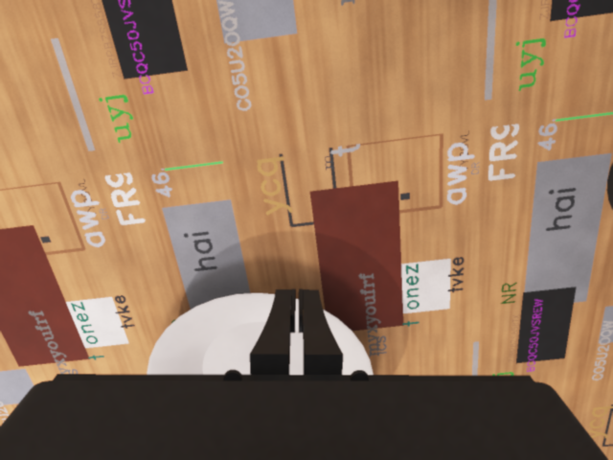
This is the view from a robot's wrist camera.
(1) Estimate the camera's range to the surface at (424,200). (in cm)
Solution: Approximately 28.1 cm
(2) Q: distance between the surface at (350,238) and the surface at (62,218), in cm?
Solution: Approximately 19.9 cm
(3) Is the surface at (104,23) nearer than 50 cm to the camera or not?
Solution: Yes
